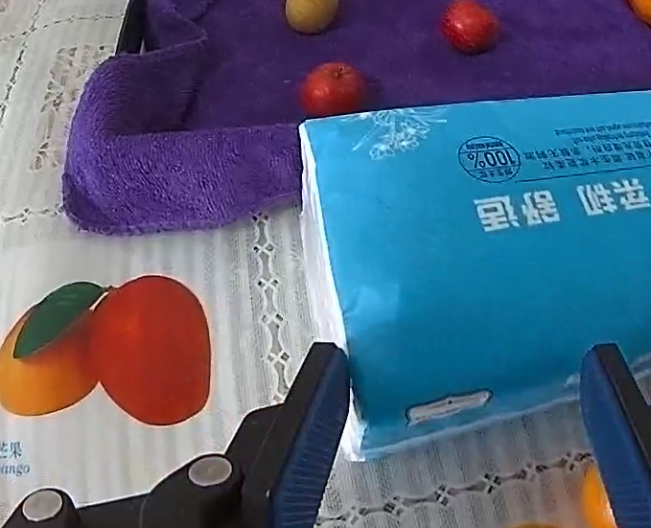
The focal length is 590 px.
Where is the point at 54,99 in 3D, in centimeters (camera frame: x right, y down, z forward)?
(-12.8, -7.0, 24.4)

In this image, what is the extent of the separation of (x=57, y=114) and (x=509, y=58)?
8.19 inches

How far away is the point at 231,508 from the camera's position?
7.8 cm

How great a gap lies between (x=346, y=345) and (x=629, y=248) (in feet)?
0.244

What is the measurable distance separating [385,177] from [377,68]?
4.63 inches

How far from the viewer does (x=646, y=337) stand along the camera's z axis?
12.7 cm

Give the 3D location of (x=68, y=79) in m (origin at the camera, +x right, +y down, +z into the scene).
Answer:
(-0.125, -0.081, 0.250)

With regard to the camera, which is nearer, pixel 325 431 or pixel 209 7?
pixel 325 431

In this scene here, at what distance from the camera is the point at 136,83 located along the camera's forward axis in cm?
20.6

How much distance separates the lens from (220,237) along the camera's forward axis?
0.685 ft

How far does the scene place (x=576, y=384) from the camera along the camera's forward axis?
134 mm

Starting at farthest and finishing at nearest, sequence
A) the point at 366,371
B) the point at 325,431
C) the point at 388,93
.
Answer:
the point at 388,93 > the point at 366,371 > the point at 325,431

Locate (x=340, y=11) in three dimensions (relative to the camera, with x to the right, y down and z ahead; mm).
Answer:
(4, -119, 265)

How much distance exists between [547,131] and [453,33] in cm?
10.8

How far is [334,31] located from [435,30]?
0.158ft

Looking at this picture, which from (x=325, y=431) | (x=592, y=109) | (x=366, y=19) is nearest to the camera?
(x=325, y=431)

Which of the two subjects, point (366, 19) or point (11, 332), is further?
point (366, 19)

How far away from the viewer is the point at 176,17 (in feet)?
0.757

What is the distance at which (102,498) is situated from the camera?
0.540 ft

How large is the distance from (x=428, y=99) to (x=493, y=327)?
0.136 metres

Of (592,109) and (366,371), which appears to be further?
(592,109)

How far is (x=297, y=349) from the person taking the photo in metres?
0.188

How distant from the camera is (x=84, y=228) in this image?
207 millimetres
